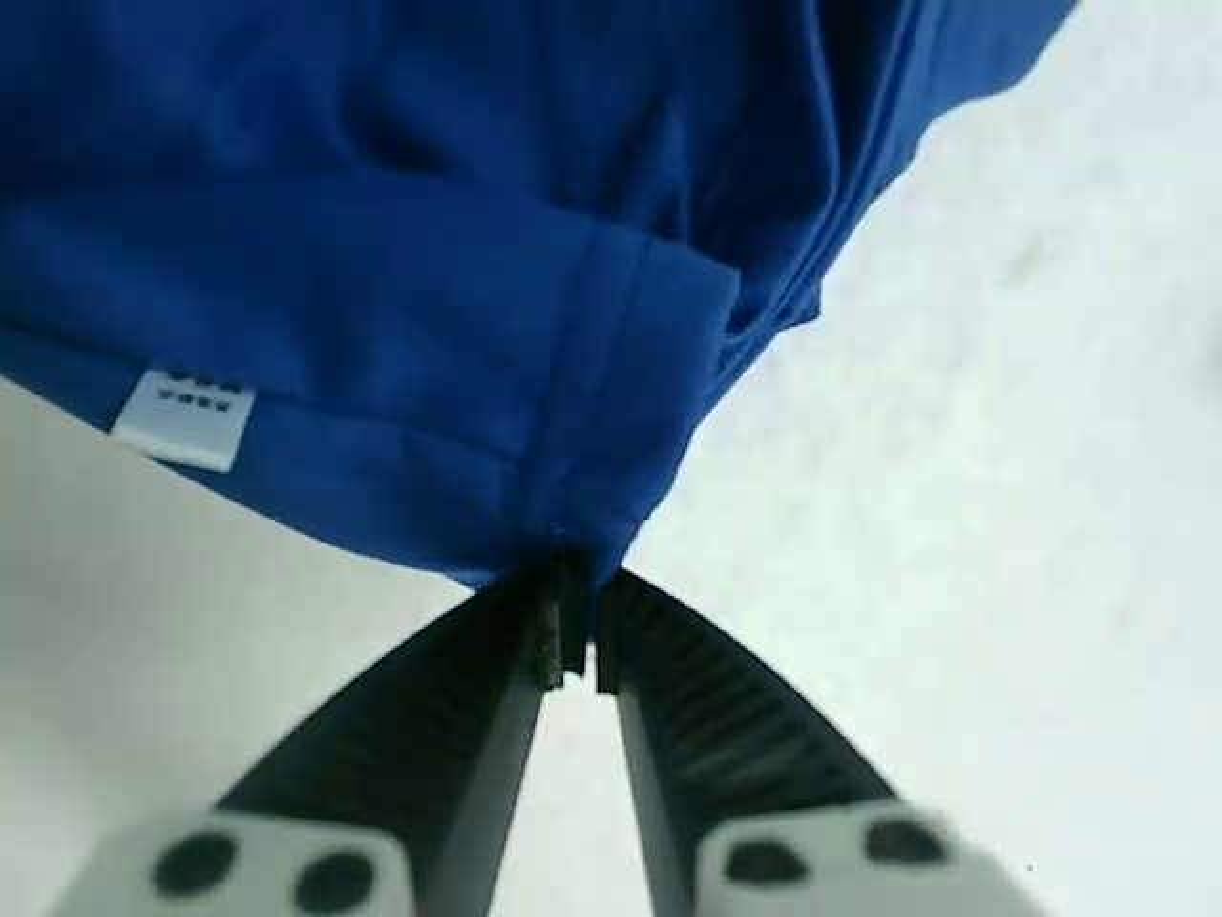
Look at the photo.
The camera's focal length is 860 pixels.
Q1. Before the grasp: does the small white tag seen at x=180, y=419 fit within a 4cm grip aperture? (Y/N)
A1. Y

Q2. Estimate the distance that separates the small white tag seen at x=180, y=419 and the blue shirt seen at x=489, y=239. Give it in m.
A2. 0.058m

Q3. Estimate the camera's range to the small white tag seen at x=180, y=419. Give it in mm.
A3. 138mm

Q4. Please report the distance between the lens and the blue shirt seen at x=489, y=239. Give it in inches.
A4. 5.2in

